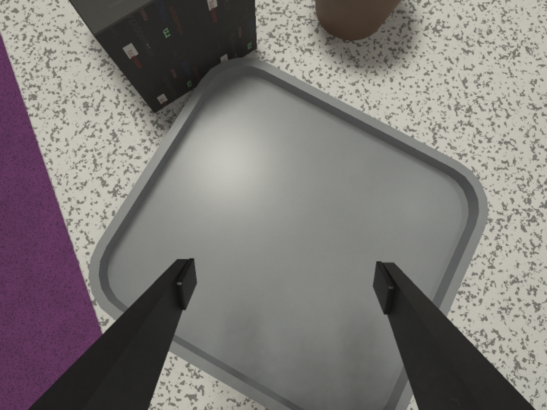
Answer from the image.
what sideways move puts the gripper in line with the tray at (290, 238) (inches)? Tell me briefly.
0.2 inches to the right or so.
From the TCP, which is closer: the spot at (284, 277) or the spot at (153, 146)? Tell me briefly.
The answer is the spot at (284, 277).
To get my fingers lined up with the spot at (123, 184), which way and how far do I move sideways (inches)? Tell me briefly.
Roughly 5.2 inches to the left for the spot at (123, 184).
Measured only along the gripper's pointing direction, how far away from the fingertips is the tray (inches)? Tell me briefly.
About 4.4 inches along the axis.
